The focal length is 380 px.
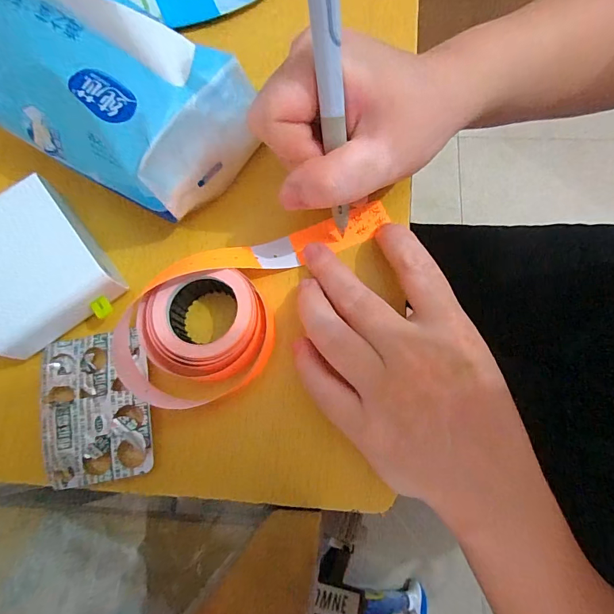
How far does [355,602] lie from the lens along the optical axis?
0.279m

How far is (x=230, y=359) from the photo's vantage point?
0.195 metres

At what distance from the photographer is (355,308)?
0.188 meters

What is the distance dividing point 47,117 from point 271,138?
0.122 metres

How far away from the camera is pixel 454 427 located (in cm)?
17.2

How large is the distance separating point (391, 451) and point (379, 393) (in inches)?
1.10

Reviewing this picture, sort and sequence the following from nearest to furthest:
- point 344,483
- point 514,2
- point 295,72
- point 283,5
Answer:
point 295,72, point 344,483, point 283,5, point 514,2

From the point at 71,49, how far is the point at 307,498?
0.238 meters

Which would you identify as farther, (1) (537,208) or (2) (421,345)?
(1) (537,208)

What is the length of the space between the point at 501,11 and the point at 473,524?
1214mm

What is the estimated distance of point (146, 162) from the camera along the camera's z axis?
0.183 metres

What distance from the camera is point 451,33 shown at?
3.277 ft

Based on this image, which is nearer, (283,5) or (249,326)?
(249,326)

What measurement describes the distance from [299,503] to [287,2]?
32.3 centimetres

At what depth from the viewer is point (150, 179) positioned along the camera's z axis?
188 mm

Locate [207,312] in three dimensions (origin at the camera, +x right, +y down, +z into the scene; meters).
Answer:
(-0.055, 0.004, 0.224)

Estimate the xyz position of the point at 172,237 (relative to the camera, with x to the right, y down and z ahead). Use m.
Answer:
(-0.079, -0.040, 0.239)

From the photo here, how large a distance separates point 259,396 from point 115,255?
0.394ft

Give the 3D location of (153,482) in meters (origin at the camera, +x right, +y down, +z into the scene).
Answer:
(-0.078, 0.091, 0.198)

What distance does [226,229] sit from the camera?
0.238m

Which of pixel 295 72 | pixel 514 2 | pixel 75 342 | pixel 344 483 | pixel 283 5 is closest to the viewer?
pixel 295 72

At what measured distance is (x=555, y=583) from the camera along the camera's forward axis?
0.188 meters

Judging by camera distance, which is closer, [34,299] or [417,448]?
[417,448]
